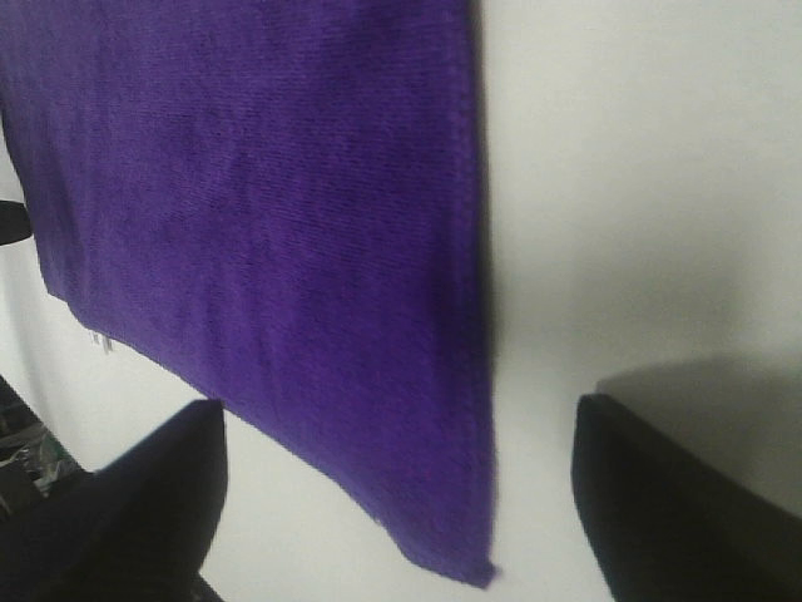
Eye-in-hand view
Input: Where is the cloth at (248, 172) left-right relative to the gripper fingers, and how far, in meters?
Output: Looks like 0.042 meters to the left.
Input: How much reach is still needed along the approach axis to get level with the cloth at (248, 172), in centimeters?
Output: 7.9 centimeters along the approach axis.
